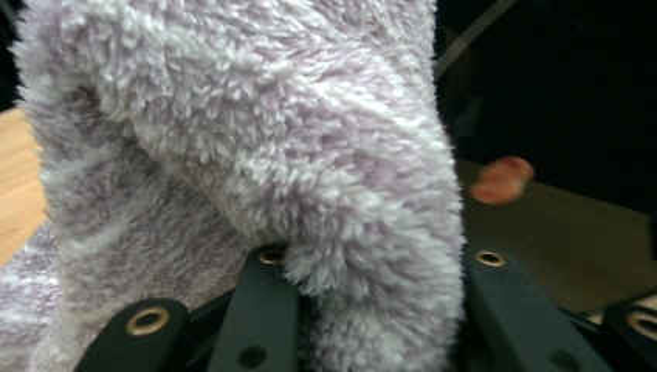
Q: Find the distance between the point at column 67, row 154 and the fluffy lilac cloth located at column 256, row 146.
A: 5.1 centimetres
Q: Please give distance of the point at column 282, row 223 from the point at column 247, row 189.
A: 1.0 centimetres
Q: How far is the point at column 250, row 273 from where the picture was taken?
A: 7.2 centimetres
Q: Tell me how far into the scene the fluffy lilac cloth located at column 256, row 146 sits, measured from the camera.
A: 6.7 centimetres
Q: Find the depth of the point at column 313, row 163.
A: 6.3 centimetres
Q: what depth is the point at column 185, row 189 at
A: 9.1 centimetres
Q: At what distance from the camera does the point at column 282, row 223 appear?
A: 6.9 centimetres
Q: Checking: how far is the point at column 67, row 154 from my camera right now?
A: 8.1 centimetres
